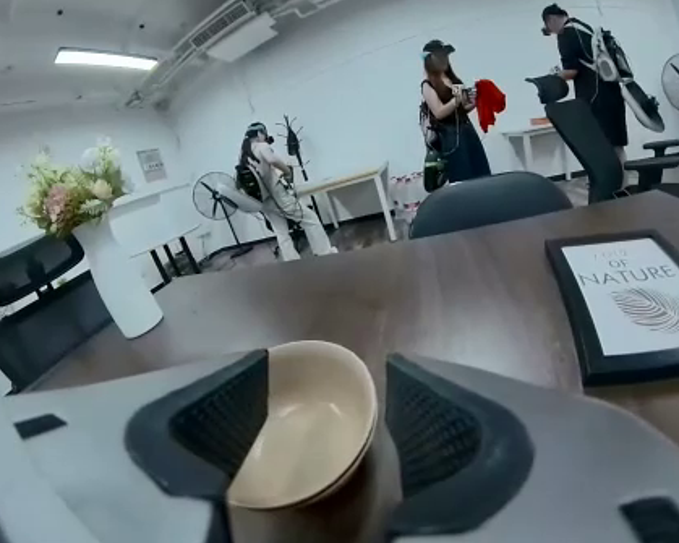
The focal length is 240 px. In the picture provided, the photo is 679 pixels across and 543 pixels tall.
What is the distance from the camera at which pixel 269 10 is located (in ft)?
5.572

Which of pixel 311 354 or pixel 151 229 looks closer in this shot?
pixel 311 354

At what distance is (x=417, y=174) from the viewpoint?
254.8 cm

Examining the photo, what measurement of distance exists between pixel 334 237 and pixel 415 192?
1.095 m

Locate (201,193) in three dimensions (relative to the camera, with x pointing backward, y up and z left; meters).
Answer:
(-3.235, 1.127, 2.079)

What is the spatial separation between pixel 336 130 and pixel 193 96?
249.1 cm

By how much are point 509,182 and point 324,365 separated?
0.614m

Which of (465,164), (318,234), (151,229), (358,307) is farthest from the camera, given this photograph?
(151,229)

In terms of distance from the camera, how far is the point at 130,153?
257.3 centimetres

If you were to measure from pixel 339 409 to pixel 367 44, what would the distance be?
3323 mm

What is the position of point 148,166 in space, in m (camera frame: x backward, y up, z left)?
(-2.877, 1.514, 2.911)

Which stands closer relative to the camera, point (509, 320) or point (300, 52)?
point (509, 320)

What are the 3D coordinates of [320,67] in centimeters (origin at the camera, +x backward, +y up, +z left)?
(-235.6, 247.1, 21.3)

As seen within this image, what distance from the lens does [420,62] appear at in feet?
6.791

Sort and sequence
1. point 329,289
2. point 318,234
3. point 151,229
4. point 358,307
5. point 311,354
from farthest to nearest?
point 151,229
point 318,234
point 329,289
point 358,307
point 311,354

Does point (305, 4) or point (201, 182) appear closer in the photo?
point (305, 4)

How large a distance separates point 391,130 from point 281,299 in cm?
282.6

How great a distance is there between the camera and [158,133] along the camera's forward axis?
2.948 meters

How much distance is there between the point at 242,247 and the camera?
3845mm

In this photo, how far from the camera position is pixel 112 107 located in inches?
85.67

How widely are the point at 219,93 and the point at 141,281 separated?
12.469 ft

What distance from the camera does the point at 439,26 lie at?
1800 mm

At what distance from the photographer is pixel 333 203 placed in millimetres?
3187
